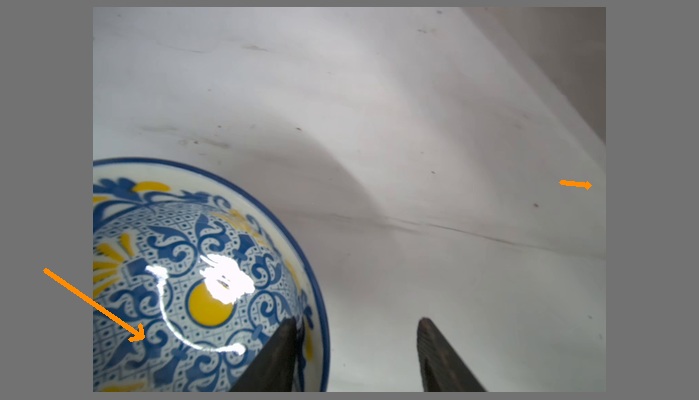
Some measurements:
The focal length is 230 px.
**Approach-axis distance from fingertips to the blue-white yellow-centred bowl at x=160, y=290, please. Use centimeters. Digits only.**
2.1

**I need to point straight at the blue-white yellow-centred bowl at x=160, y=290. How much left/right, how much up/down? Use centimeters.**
9.4 left / 0.0 up

